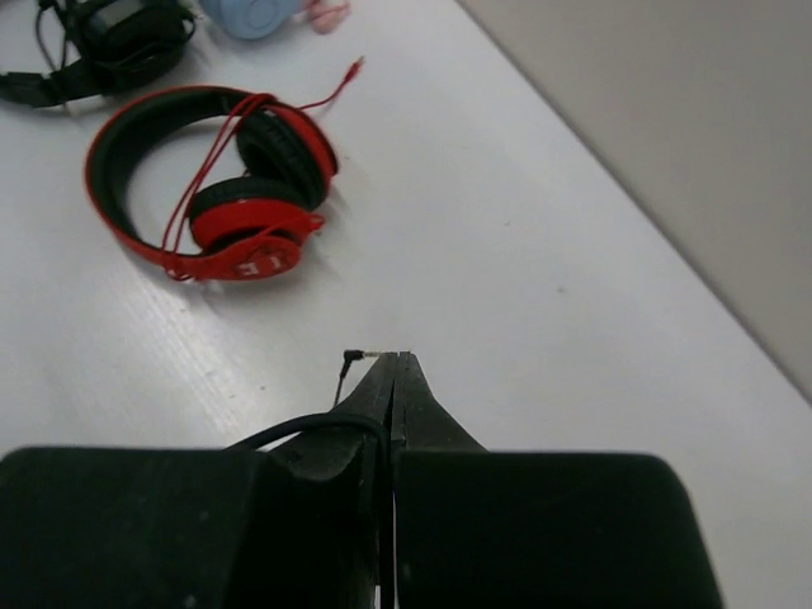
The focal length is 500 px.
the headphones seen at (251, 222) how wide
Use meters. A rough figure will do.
0.18 meters
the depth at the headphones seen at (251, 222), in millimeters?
338 millimeters
